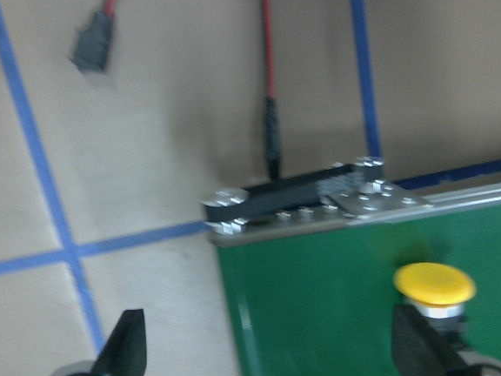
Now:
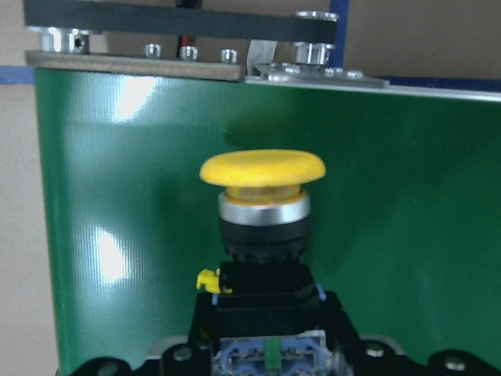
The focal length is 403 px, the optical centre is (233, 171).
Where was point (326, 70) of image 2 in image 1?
[384, 195]
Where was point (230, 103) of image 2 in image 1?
[346, 239]
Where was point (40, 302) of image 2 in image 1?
out of view
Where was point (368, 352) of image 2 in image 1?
on the gripper
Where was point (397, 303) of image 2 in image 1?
out of view
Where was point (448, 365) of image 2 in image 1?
on the gripper
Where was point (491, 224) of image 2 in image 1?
out of view
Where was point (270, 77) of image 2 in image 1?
[364, 216]
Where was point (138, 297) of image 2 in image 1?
out of view
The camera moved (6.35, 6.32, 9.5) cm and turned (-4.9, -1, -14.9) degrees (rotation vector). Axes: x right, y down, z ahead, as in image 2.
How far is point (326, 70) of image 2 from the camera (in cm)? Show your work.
In image 1: (384, 195)
Lens distortion: small
Corrected for the turn = (384, 195) rotated by (4.9, 1, 14.9) degrees = (384, 200)
Parallax in y = 200 - 70 = 130 px
Pixels from centre = 200 - 171 = 29 px
Depth = (focal length × move down - pixels from centre × move ahead) / parallax = (403 × 6.32 - 29 × 9.5) / 130 = (2546.96 - 275.5) / 130 = 2271.46 / 130 = 17.5 cm
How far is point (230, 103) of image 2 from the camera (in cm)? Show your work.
In image 1: (346, 239)
Lens distortion: small
Corrected for the turn = (346, 239) rotated by (4.9, 1, 14.9) degrees = (335, 232)
Parallax in y = 232 - 103 = 129 px
Pixels from centre = 232 - 171 = 61 px
Depth = (focal length × move down - pixels from centre × move ahead) / parallax = (403 × 6.32 - 61 × 9.5) / 129 = (2546.96 - 579.5) / 129 = 1967.46 / 129 = 15.3 cm
